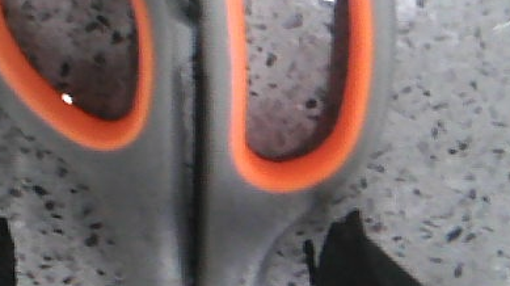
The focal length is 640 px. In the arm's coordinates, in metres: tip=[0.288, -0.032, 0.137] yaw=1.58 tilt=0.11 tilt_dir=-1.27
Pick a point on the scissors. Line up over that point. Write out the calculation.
Scissors: at (219, 97)
Where the gripper would land: (172, 230)
Error right in the image ≈ 0.007 m
Error up in the image ≈ 0.028 m
Image right, in the arm's axes = (cos(yaw), sin(yaw)) = (cos(1.58), sin(1.58)) = (-0.009, 1.000)
Image up, in the arm's axes = (-sin(yaw), cos(yaw)) = (-1.000, -0.009)
Move = error right × image right + error up × image up = 0.007 × (-0.009, 1.000) + 0.028 × (-1.000, -0.009) = (-0.028, 0.007) m
New position = tip + move = (0.288, -0.032) + (-0.028, 0.007) = (0.260, -0.025) m
Length of the move = √((-0.028)² + 0.007²) = 0.029 m
Lined up before moving (within 0.02 m)? 0.029 ≥ 0.02, so no
